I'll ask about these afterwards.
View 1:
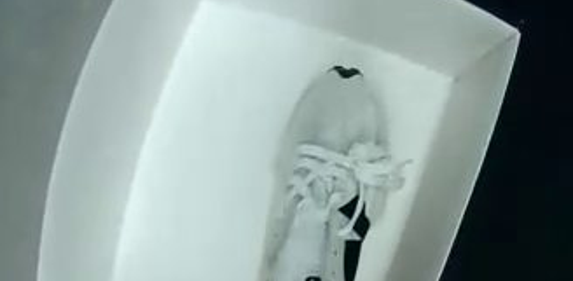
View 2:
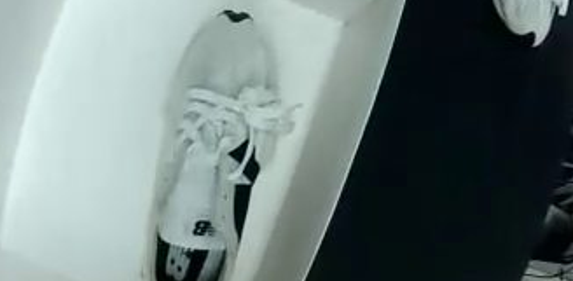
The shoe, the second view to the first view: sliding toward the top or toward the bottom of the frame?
toward the bottom
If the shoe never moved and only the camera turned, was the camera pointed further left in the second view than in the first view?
no
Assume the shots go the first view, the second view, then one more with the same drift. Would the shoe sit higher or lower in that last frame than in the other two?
higher
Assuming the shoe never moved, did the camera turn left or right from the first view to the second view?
right
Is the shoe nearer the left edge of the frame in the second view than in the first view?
yes
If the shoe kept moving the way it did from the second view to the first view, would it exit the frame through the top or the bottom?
the bottom
